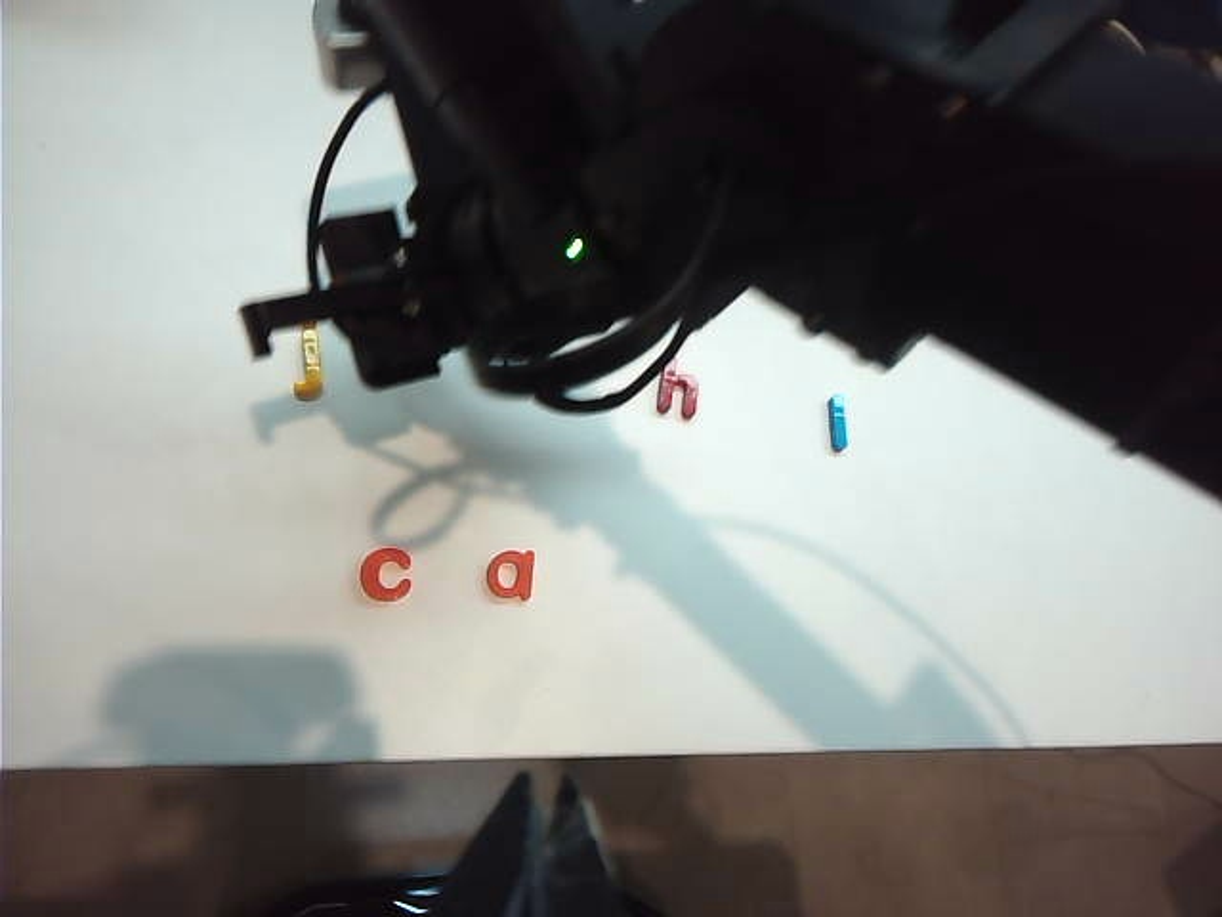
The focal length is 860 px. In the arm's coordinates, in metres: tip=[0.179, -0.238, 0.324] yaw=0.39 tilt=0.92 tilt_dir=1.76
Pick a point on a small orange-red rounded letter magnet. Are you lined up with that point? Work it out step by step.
Small orange-red rounded letter magnet: at (379, 558)
Going straight down, the gripper lands at: (387, 808)
Offset right in the image ≈ -0.029 m
Offset up in the image ≈ 0.105 m
Image right, in the arm's axes = (cos(yaw), sin(yaw)) = (cos(0.39), sin(0.39)) = (0.925, 0.380)
Image up, in the arm's axes = (-sin(yaw), cos(yaw)) = (-0.380, 0.925)
Move = offset right * image right + offset up * image up = -0.029 * (0.925, 0.380) + 0.105 * (-0.380, 0.925) = (-0.067, 0.086) m
Target = tip + move = (0.179, -0.238) + (-0.067, 0.086) = (0.112, -0.152) m
Distance to move = sqrt((-0.067)^2 + 0.086^2) = 0.109 m
Lined up (within 0.02 m)? 0.109 >= 0.02, so no
